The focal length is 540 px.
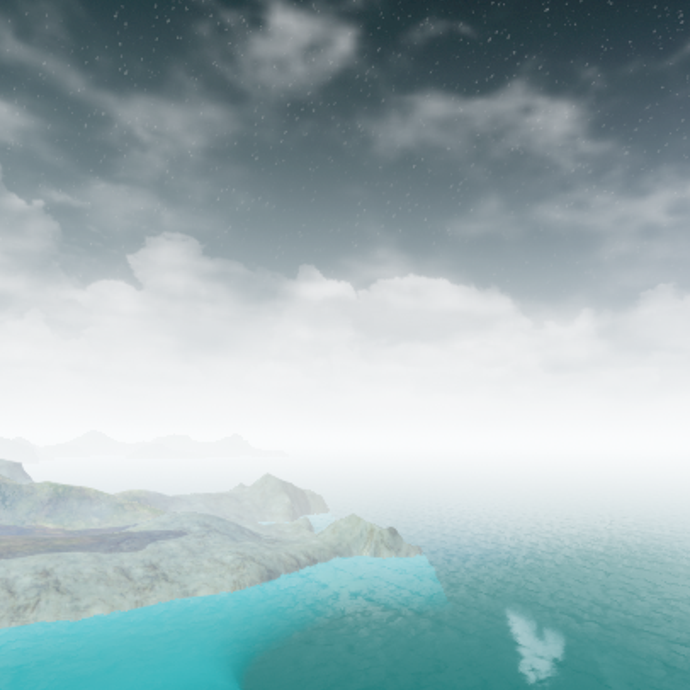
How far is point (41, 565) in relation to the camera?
44007mm

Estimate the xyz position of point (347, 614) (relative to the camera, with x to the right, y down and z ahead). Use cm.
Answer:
(75, 2645, 5503)

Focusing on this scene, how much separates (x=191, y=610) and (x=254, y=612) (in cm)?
526

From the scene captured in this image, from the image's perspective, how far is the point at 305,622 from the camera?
50569 millimetres

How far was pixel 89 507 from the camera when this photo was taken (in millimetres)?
69823

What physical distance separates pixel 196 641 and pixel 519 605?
50.5 meters

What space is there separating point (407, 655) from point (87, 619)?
28186 millimetres

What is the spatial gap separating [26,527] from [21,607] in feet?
83.8

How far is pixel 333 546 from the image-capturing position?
60125 millimetres

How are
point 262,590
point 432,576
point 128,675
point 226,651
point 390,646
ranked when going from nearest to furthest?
point 128,675, point 226,651, point 262,590, point 390,646, point 432,576

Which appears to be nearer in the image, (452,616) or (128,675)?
(128,675)

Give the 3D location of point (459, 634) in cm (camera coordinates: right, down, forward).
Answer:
(1145, 2787, 5291)

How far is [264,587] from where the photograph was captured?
48632mm

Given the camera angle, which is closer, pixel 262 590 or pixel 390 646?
pixel 262 590

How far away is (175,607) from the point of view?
43.4 metres

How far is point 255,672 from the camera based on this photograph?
1680 inches

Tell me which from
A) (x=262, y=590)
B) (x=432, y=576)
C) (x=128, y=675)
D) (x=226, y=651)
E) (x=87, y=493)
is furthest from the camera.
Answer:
(x=87, y=493)

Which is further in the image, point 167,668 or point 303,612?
point 303,612

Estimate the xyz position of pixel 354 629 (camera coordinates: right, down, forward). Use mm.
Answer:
(1402, 27619, 54397)

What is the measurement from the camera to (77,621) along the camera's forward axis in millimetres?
39883

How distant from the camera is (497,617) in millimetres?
69818

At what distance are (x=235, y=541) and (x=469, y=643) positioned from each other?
80.7 ft

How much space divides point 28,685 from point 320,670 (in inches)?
935
